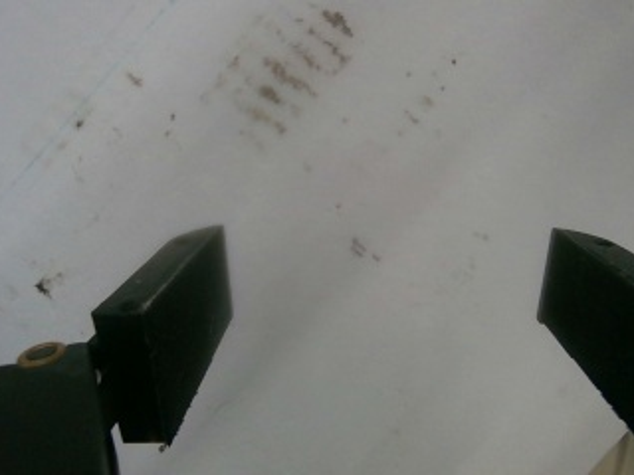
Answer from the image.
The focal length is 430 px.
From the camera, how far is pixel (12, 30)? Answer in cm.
approximately 19.7 cm

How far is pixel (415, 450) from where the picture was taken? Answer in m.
approximately 0.204 m

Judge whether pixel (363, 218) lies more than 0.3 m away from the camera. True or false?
false

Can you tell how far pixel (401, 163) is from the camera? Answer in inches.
approximately 7.8 in

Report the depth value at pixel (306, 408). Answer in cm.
approximately 20.3 cm

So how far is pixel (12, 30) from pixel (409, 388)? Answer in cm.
approximately 24.2 cm

